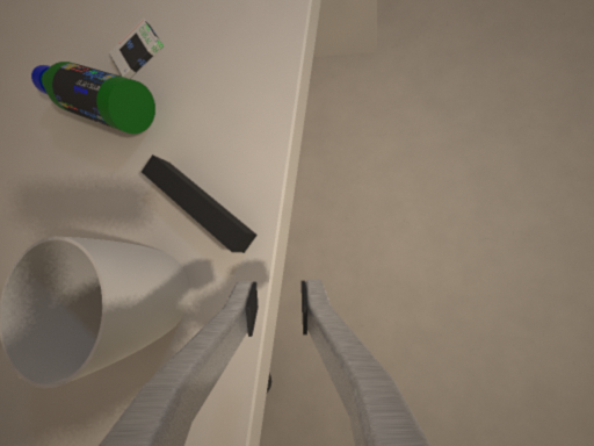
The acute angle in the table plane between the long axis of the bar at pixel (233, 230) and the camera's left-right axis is 38°.
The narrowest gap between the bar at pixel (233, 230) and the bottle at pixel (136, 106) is 0.04 meters.
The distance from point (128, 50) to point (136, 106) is 0.08 meters.
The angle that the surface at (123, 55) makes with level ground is 0°.
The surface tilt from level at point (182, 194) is 0°.
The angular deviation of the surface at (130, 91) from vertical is 0°.
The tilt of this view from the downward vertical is 17°.
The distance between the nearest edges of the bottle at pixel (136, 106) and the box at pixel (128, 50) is 0.01 meters.
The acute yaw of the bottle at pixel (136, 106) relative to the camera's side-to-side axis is 23°.
